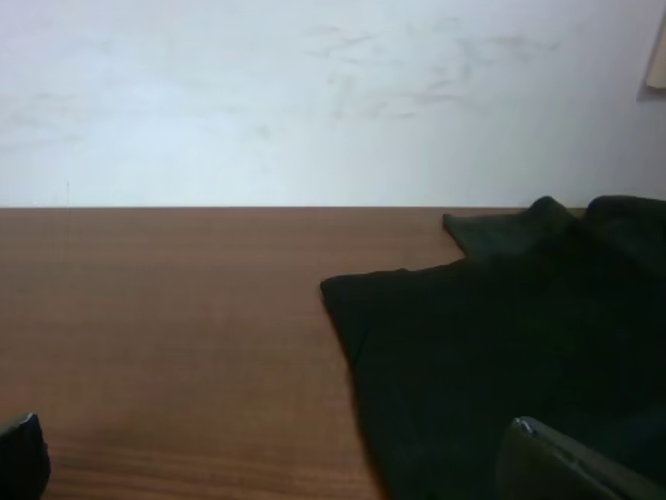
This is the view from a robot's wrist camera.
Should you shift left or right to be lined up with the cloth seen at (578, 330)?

right

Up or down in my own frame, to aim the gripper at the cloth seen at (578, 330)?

down

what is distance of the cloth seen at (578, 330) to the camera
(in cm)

38.1 cm

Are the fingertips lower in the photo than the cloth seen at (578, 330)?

yes

